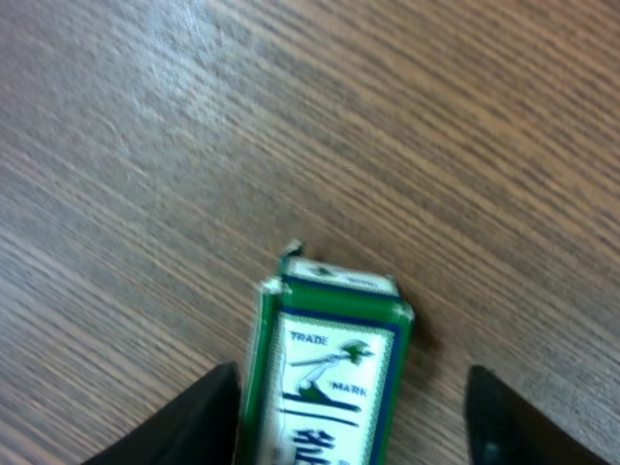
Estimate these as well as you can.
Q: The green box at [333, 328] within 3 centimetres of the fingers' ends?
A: yes
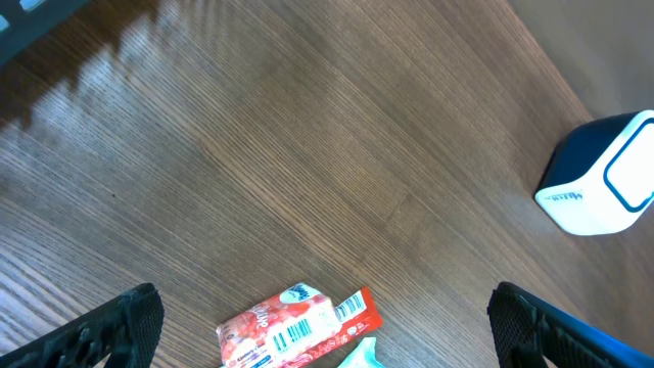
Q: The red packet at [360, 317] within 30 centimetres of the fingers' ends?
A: yes
